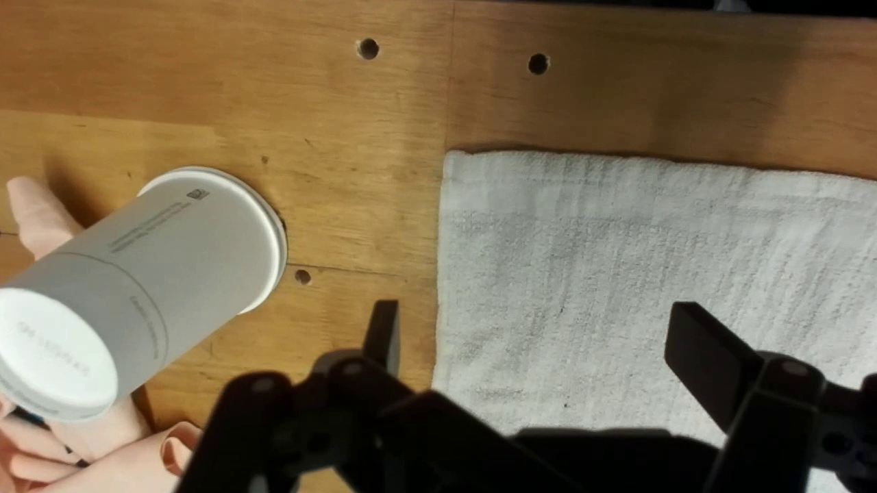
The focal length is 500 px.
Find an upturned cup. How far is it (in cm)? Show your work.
Pixel: (177, 253)
Opposite edges: (86, 230), (177, 359)
Size in pixels = √((177 - 86)² + (359 - 230)²) = 158 px
Actual size ≈ 7.0 cm
Depth = focal length · actual size / size in pixels = 500 · 7.0 / 158 = 22.2 cm
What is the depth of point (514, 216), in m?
0.27
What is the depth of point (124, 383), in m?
0.20
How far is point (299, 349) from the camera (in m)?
0.33
